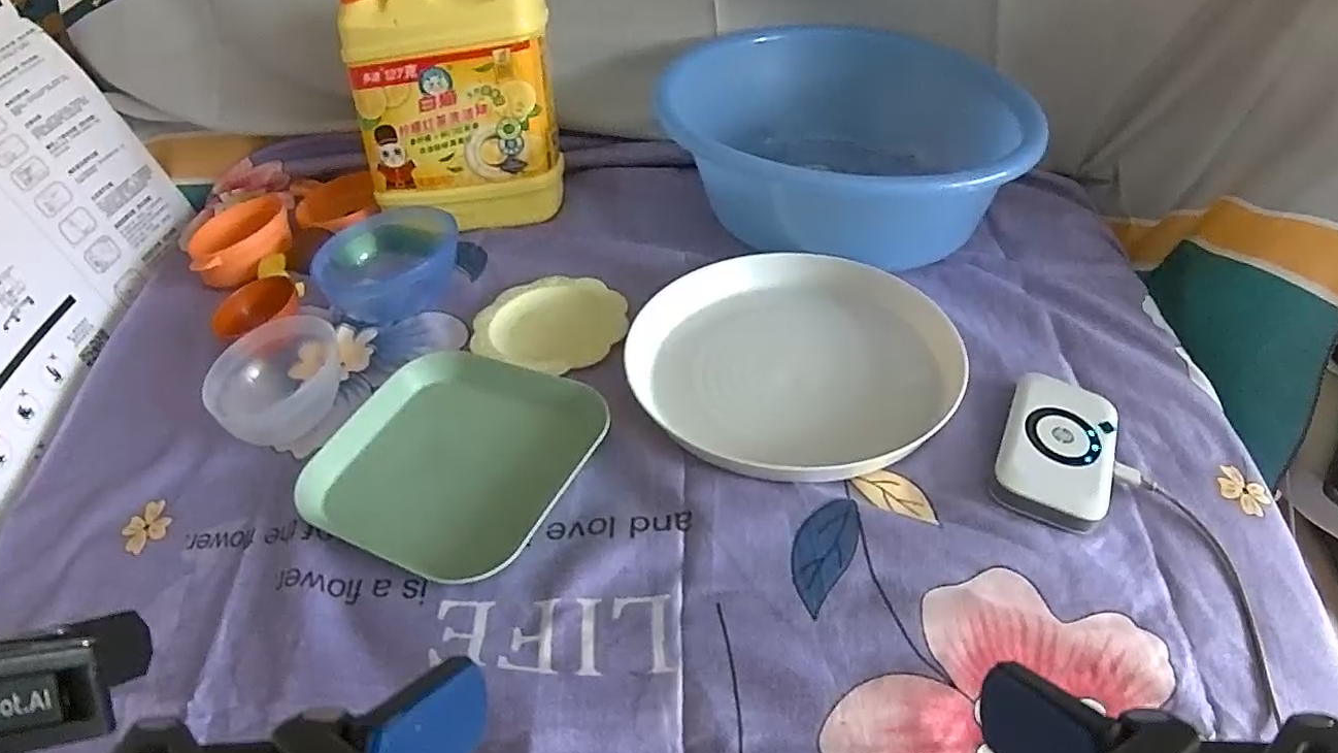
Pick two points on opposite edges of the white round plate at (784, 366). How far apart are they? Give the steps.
Physical size ≈ 18.8 cm
Edge pixels: (626, 367), (967, 367)
Apparent size = 967 - 626 = 341 px
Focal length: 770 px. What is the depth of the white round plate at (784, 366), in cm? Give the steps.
Depth = focal length * physical size / apparent size = 770 * 18.8 / 341 = 42.5 cm
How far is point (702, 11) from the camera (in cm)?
55.8
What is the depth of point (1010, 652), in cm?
31.0
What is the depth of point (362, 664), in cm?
30.5
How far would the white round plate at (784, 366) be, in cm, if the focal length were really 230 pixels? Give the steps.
Depth = focal length * physical size / apparent size = 230 * 18.8 / 341 = 12.7 cm
